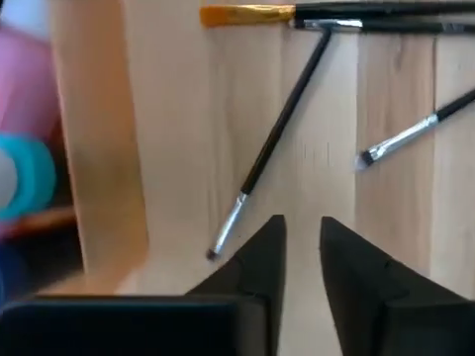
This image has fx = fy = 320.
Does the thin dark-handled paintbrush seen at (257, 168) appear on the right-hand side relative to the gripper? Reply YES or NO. NO
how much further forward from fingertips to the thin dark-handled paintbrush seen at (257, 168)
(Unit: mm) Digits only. 83
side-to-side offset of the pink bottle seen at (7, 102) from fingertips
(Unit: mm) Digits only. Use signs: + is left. +141
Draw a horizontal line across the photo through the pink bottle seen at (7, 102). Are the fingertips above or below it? below
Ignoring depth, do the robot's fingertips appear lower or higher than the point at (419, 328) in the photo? higher
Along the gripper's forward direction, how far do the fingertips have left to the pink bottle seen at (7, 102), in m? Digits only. 0.062
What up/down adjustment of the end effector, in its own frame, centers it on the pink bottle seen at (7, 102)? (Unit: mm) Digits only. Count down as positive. -39
